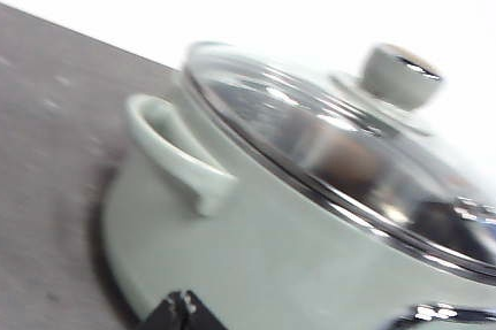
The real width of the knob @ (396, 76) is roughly 4.0 cm.
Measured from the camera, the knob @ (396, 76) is 28.8 cm away.
